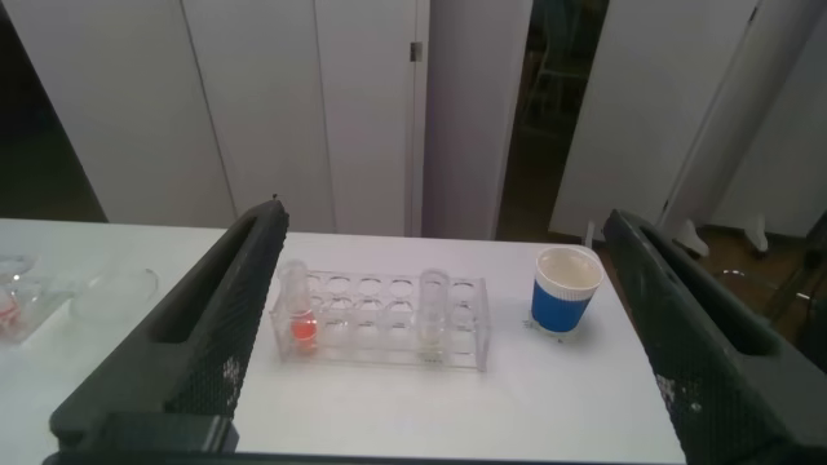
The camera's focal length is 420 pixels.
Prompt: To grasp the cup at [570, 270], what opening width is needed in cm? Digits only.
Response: 6.8

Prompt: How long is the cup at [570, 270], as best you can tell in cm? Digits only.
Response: 10.3

